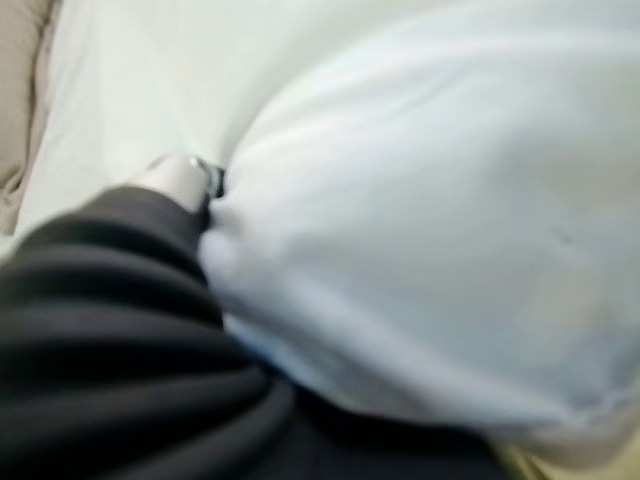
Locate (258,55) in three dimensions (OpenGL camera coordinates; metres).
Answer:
(-0.029, 0.165, -0.262)

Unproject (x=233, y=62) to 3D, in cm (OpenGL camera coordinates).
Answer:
(-5.3, 16.5, -27.3)

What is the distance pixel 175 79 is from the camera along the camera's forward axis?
0.300 metres

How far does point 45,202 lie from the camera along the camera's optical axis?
0.353 metres

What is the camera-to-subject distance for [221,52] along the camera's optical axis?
0.281m

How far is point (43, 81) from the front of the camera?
43.2 cm

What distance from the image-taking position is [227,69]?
27.4 cm

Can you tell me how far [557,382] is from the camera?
0.261 ft

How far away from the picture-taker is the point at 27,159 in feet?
1.297

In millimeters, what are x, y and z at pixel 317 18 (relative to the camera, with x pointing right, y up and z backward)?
(21, 183, -242)

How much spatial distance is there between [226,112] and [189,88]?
5.7cm

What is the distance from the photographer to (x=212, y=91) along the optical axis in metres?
0.279

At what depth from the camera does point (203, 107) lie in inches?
11.06
